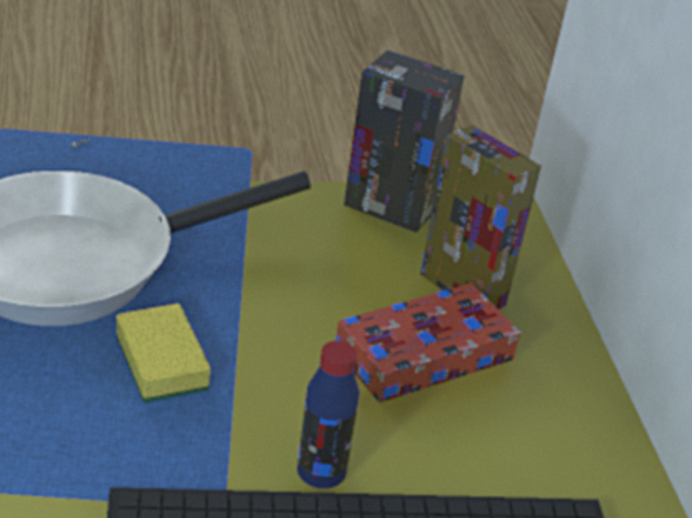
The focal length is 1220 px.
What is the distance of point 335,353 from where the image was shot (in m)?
1.013

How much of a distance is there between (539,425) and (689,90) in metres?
0.340

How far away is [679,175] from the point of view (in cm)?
112.9

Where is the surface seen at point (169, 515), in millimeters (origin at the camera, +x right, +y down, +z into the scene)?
(-149, 216, 1014)

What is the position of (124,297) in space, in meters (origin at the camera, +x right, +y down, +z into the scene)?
(-0.224, 0.039, 1.221)

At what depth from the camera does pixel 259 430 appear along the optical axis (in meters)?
1.131

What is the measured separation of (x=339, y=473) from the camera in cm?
107.7

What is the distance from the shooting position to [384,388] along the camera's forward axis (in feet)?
3.837

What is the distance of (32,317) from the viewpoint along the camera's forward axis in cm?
119.5

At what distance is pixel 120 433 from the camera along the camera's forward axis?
1.106 m

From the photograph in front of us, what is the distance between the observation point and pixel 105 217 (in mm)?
1357

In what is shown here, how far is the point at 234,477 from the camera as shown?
1.081 metres

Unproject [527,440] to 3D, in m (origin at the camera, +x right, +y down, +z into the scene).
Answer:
(0.172, 0.173, 1.163)
